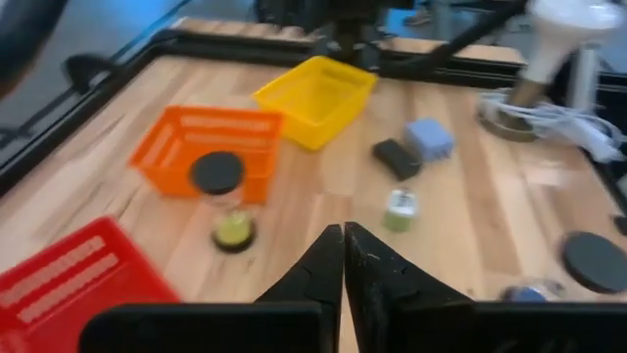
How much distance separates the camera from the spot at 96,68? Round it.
52 cm

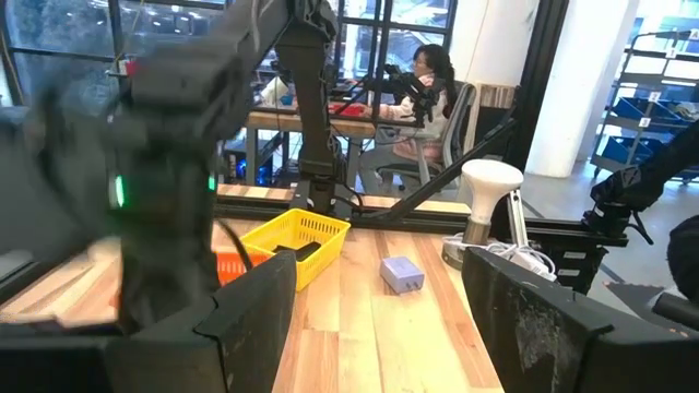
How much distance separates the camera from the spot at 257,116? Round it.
191 cm

